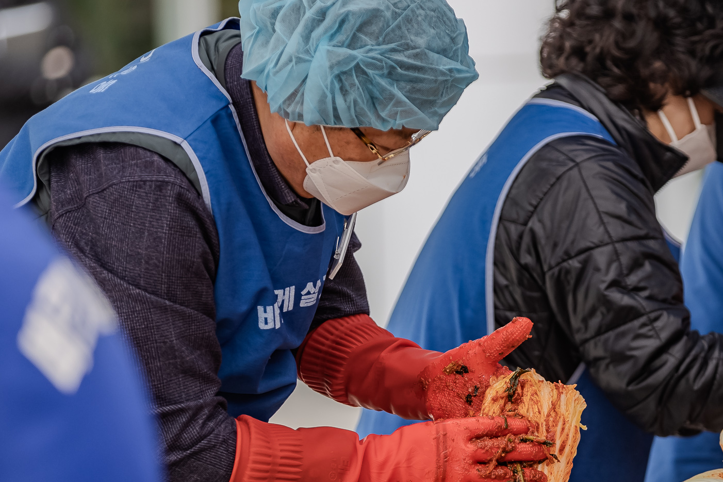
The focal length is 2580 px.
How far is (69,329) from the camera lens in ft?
7.68

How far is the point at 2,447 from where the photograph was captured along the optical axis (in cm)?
217

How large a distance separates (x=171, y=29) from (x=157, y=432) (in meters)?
14.7

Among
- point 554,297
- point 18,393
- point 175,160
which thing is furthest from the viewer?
point 554,297

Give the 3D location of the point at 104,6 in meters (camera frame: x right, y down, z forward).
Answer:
(-1.88, -1.72, 19.01)

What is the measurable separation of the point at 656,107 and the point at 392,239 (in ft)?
25.1

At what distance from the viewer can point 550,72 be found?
6.36 m

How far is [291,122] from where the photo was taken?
5000mm

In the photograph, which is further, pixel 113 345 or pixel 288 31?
pixel 288 31

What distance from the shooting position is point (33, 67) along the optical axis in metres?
14.4

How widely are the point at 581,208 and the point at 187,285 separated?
115 cm

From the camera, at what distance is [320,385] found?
603cm

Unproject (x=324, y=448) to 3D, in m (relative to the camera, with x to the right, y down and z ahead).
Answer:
(-0.07, 0.39, 4.85)

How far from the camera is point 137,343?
178 inches

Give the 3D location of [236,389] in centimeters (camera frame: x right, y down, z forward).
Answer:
(-25, 30, 518)

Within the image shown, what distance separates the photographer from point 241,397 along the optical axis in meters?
5.24

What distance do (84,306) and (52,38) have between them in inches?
494

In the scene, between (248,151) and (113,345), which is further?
(248,151)

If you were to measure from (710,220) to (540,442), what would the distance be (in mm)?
2562

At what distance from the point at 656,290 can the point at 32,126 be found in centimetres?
136

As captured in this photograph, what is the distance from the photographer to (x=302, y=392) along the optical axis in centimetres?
1714

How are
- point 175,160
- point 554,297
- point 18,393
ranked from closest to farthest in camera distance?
point 18,393 → point 175,160 → point 554,297
